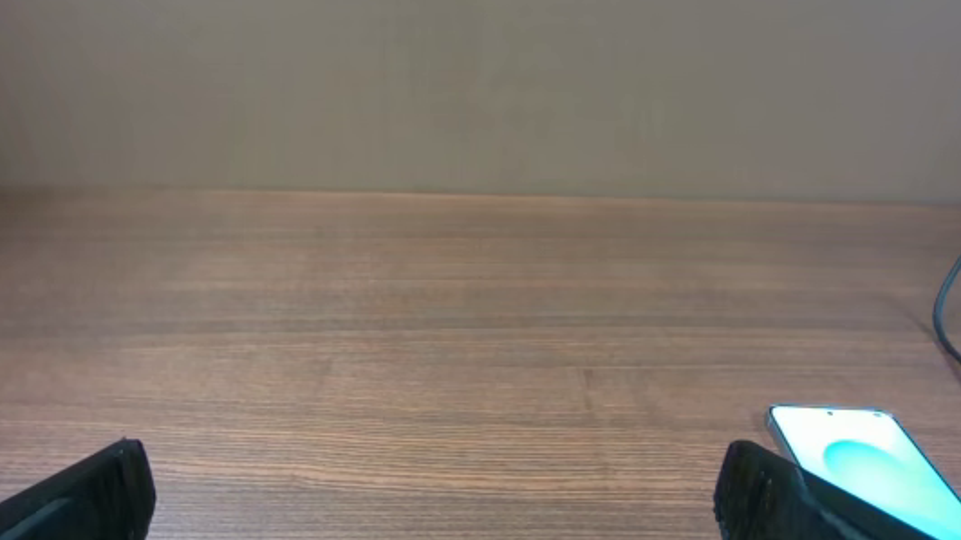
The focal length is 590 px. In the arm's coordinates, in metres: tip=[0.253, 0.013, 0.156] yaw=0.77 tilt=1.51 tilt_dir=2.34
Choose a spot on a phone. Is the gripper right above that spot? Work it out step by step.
Phone: at (851, 445)
Where the gripper would land: below the picture
Offset right in the picture ≈ 0.227 m
Offset up in the picture ≈ 0.161 m
Picture right, in the arm's axes = (cos(yaw), sin(yaw)) = (cos(0.77), sin(0.77)) = (0.718, 0.696)
Picture up, in the arm's axes = (-sin(yaw), cos(yaw)) = (-0.696, 0.718)
Move = offset right × picture right + offset up × picture up = 0.227 × (0.718, 0.696) + 0.161 × (-0.696, 0.718) = (0.051, 0.274) m
Goal = tip + move = (0.253, 0.013) + (0.051, 0.274) = (0.304, 0.287) m
Distance to move = √(0.051² + 0.274²) = 0.279 m
Lined up (within 0.02 m)? 0.279 ≥ 0.02, so no
